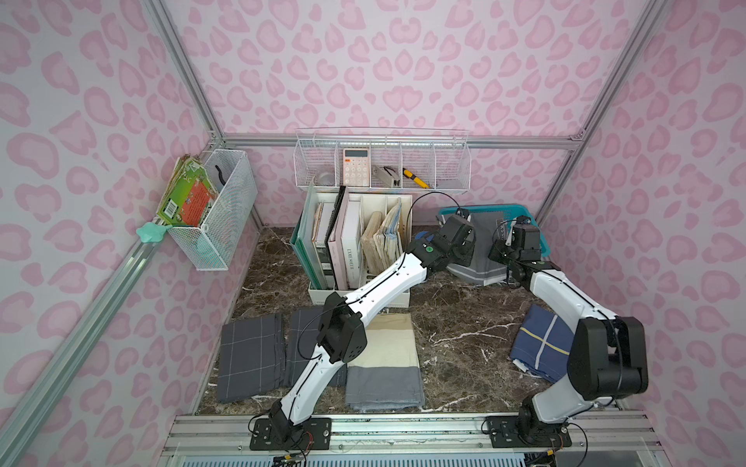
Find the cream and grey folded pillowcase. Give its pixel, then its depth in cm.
(387, 376), 83.0 cm
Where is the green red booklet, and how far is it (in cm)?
(190, 193), 74.8 cm
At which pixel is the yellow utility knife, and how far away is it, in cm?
(418, 180), 99.7 cm
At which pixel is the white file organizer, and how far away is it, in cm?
(361, 235), 93.3 cm
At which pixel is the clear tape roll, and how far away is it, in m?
(327, 179), 1.000 m
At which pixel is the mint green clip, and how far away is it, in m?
(149, 234), 0.632 m
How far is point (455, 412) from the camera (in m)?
0.784
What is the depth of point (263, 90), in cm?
87.0
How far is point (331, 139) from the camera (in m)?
0.948
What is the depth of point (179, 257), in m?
0.790
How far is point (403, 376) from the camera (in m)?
0.829
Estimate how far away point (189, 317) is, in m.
0.845
